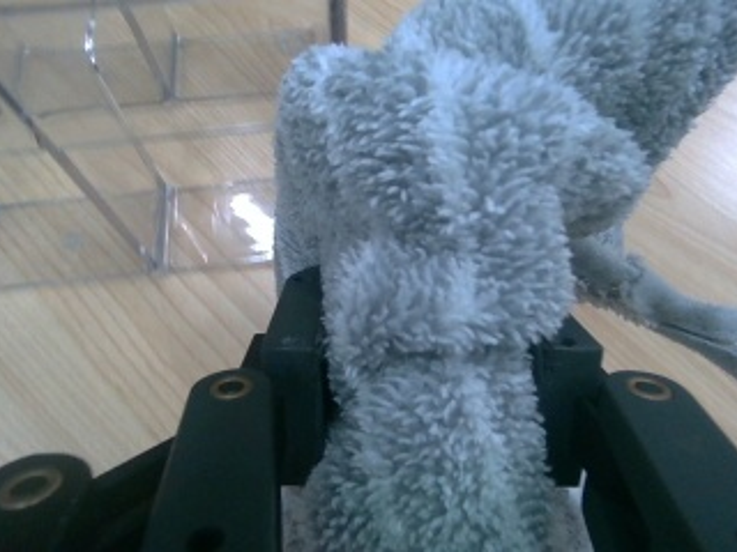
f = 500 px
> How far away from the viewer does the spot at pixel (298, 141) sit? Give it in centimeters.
It's about 8.0 cm away.
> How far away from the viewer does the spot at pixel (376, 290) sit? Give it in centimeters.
It's about 7.2 cm away.
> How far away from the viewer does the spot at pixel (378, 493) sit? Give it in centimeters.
It's about 7.0 cm away.
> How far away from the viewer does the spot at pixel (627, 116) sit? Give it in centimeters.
It's about 7.8 cm away.
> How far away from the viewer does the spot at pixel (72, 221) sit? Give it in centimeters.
It's about 22.1 cm away.
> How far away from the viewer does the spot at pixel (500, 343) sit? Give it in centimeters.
It's about 7.0 cm away.
